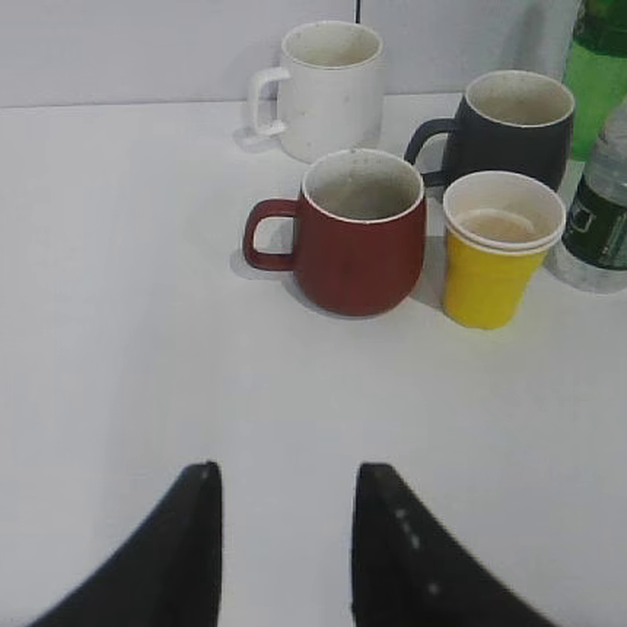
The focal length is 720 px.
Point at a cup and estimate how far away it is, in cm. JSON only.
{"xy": [368, 229], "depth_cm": 42.6}
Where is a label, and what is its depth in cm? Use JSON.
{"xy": [611, 236], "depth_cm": 45.9}
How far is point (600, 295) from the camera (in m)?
0.489
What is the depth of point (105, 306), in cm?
48.8
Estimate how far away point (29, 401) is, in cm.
43.2
